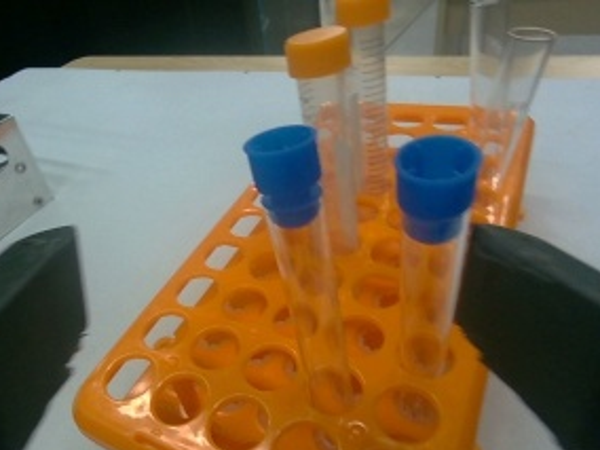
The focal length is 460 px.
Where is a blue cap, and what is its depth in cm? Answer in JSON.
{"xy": [438, 159], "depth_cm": 9.4}
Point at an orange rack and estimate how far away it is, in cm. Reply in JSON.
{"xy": [191, 404], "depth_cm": 15.7}
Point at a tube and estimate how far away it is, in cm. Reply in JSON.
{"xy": [279, 151], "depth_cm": 8.2}
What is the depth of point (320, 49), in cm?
14.4
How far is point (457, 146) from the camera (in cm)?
9.2
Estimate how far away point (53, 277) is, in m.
0.081
